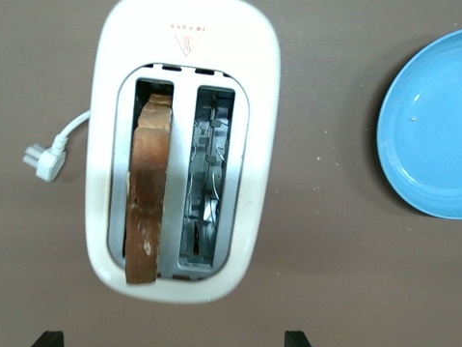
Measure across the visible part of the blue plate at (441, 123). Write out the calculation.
Physical size ~ 18.7 cm
Edges: (440, 39), (440, 216)
Apparent size = 216 - 39 = 177 px
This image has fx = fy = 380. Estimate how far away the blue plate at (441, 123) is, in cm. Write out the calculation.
Distance = focal length * physical size / apparent size = 380 * 18.7 / 177 = 40.1 cm
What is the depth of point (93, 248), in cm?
27.1
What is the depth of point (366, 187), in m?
0.424
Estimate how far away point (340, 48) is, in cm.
39.2
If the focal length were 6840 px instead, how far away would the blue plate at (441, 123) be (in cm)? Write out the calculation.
Distance = focal length * physical size / apparent size = 6840 * 18.7 / 177 = 722.6 cm
